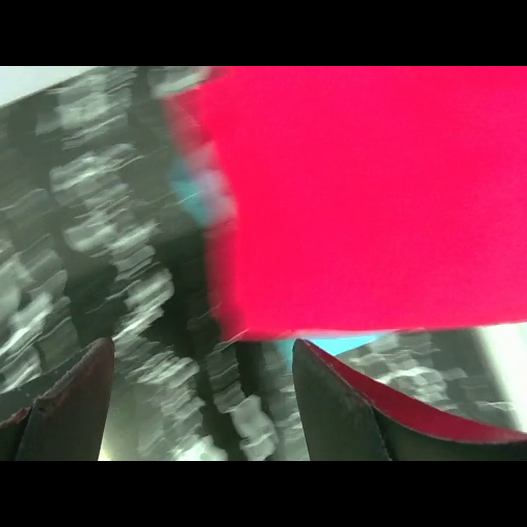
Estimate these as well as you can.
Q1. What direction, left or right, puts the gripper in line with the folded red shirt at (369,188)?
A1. right

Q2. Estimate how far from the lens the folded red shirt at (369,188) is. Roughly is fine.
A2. 12 in

